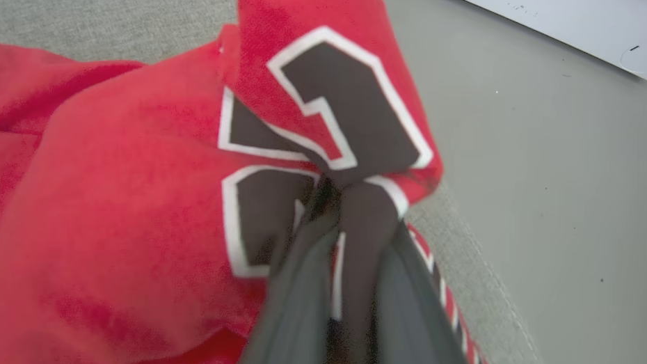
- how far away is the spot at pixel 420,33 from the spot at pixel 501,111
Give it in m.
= 0.264
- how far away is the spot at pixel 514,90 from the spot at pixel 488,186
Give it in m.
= 0.259
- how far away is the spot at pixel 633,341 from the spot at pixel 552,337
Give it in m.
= 0.241
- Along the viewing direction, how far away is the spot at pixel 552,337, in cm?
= 74.6
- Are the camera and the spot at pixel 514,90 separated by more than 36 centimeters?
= yes
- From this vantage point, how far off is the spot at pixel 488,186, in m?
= 0.727
